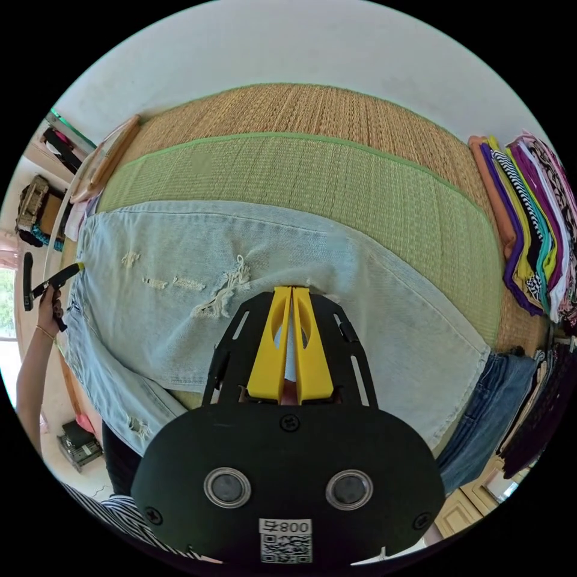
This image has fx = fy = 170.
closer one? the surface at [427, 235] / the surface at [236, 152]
The surface at [427, 235].
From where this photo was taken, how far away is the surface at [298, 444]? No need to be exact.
39mm.
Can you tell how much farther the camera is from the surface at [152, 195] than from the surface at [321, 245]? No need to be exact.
34mm.
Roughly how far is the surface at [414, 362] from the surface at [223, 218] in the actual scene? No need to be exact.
306mm.
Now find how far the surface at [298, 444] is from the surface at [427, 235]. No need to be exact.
258mm.
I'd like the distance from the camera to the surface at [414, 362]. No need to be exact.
165mm.
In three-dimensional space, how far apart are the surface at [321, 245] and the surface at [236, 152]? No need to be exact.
211mm.
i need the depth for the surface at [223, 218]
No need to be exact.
200mm.
